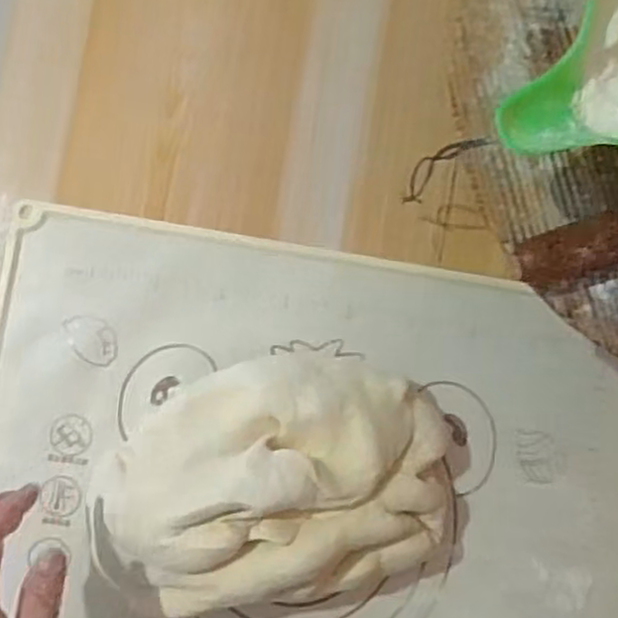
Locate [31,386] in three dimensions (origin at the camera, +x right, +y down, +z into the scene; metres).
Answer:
(-0.202, 0.056, 0.519)

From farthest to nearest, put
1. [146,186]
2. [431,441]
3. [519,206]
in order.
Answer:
[146,186] → [431,441] → [519,206]

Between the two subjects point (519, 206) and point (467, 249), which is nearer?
point (519, 206)

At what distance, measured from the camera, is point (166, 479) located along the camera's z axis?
439 millimetres

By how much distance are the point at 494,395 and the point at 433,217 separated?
0.471ft

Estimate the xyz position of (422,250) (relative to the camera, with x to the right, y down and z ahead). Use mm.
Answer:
(87, -45, 548)

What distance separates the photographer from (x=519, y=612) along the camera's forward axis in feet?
1.71

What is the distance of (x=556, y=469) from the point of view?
0.54 metres

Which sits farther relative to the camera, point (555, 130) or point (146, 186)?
point (146, 186)

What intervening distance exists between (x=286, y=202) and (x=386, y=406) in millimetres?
174

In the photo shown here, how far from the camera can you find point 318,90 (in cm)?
55.6

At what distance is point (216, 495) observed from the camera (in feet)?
1.40

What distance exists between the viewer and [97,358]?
1.719 feet

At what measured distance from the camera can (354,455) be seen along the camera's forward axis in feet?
1.51

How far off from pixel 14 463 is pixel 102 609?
0.12 m

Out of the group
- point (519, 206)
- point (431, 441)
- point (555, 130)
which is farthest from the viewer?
point (431, 441)

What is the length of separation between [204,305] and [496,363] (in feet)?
0.74

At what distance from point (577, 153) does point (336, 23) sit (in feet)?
0.76

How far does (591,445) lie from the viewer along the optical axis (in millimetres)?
537

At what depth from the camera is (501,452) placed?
536 mm

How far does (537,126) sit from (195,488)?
283 mm

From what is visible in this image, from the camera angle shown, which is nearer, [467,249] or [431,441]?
[431,441]

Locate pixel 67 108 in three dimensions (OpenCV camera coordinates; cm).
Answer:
(-18.2, -15.2, 54.6)
